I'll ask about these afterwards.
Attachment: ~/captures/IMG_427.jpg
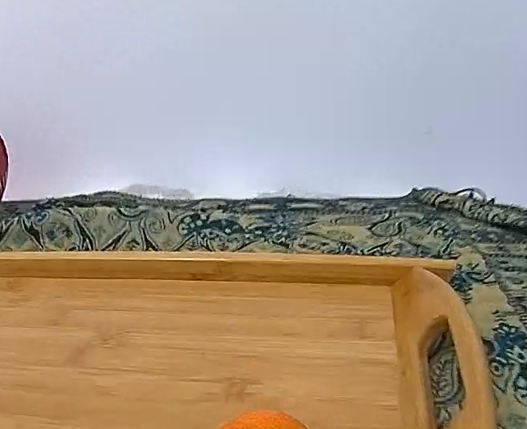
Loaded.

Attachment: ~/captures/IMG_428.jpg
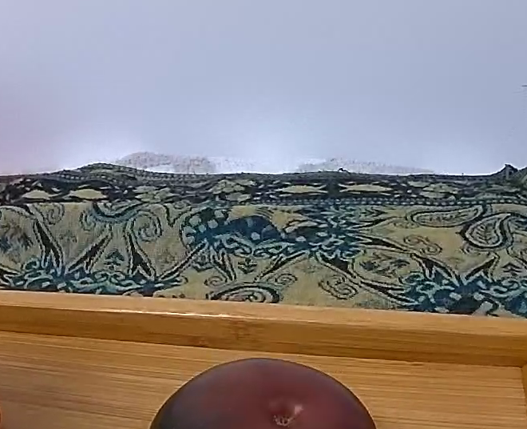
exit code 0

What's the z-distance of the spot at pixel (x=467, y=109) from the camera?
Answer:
51.1 centimetres.
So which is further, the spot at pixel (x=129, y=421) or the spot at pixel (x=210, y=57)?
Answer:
The spot at pixel (x=210, y=57).
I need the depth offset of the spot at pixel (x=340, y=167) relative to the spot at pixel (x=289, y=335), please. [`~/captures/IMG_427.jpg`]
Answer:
37.8 centimetres.
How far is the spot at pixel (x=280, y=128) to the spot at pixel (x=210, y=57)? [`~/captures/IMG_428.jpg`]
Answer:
9.3 centimetres.
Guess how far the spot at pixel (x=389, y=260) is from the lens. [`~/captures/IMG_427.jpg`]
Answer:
38.9 centimetres.
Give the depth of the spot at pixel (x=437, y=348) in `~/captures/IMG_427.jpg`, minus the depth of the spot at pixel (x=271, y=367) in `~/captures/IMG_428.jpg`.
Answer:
17.5 centimetres.
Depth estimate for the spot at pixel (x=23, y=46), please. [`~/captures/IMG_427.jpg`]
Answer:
71.4 centimetres.
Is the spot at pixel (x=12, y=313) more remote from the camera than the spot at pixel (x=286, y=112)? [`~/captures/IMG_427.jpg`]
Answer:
No.
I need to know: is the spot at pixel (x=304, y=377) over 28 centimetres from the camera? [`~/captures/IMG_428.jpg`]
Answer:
No.
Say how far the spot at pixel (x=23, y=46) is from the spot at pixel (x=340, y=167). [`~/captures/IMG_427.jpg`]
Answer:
43.4 centimetres.
